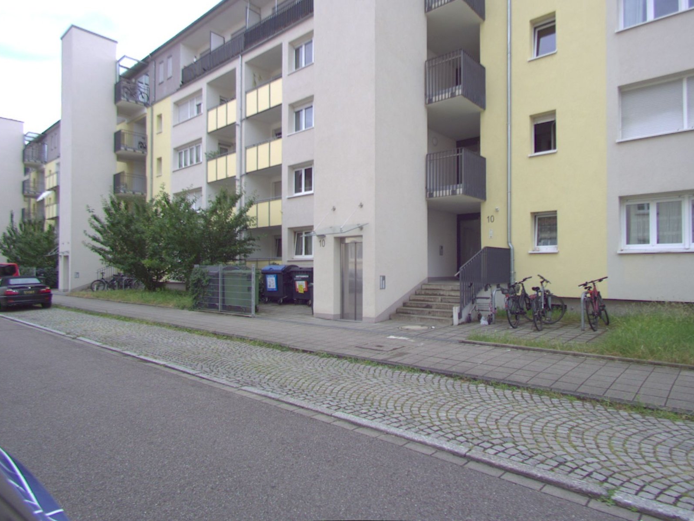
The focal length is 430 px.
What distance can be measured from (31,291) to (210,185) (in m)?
10.2

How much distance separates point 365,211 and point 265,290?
6590mm

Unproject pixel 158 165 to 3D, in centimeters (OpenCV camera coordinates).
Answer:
(-1234, -604, 2887)

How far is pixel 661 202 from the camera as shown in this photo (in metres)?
10.5

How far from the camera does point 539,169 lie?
1212 centimetres

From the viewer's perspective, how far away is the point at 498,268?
11946 mm

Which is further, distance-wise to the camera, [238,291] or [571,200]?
[238,291]

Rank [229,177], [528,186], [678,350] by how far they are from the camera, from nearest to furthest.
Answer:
[678,350]
[528,186]
[229,177]

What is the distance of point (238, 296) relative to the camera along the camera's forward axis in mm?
13454

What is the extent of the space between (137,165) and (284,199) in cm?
1733

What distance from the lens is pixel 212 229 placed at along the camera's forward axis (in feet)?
65.9

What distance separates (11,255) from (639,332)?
44359 mm

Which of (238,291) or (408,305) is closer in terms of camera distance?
(408,305)

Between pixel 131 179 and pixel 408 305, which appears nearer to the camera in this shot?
pixel 408 305

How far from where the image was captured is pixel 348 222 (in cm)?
1167

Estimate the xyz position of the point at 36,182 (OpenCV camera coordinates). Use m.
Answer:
(-33.68, -8.19, 48.17)

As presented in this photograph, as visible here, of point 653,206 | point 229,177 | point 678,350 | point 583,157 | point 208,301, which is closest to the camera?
point 678,350

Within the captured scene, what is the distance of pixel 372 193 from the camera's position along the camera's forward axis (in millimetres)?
11122

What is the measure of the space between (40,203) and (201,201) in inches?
1322

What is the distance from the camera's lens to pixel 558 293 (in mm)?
11740

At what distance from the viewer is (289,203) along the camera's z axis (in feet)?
64.2

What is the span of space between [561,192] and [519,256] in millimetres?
2060

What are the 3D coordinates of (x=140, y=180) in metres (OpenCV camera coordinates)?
(-13.76, -5.19, 29.42)
